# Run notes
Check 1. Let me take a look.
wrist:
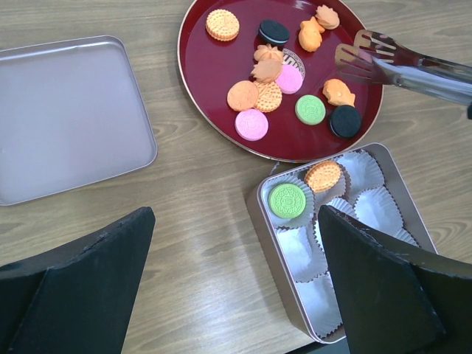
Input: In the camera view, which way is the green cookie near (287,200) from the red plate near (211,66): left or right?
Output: right
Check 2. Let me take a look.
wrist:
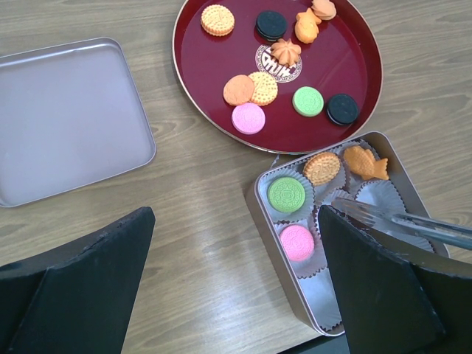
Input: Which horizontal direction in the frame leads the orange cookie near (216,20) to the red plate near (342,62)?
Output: right
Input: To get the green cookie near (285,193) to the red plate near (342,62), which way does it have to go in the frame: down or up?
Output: up
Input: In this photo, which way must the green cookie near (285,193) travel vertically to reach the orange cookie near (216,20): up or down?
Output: up
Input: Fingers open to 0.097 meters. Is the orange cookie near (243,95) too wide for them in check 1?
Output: no
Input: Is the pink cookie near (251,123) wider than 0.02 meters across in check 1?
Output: yes
